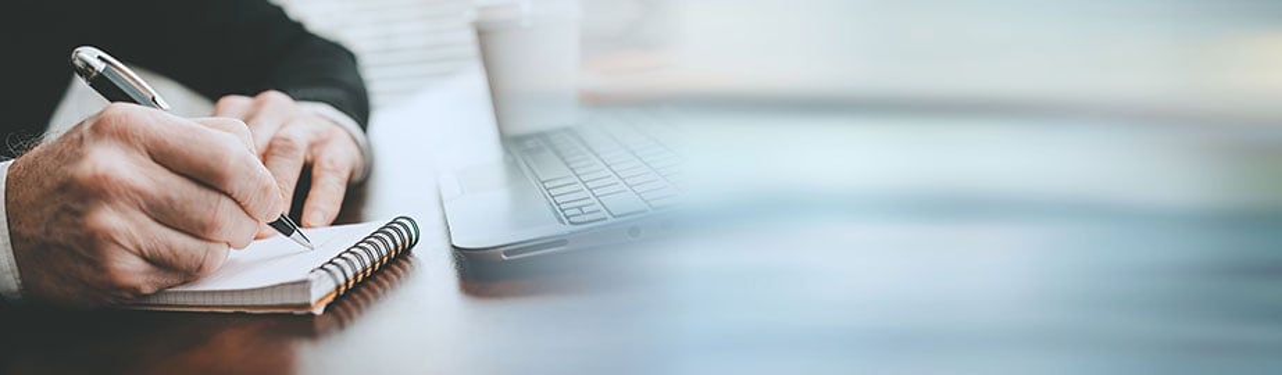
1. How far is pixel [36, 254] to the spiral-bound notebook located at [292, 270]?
106 mm
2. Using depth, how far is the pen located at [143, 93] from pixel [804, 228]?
321 mm
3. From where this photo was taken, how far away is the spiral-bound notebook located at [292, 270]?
549 mm
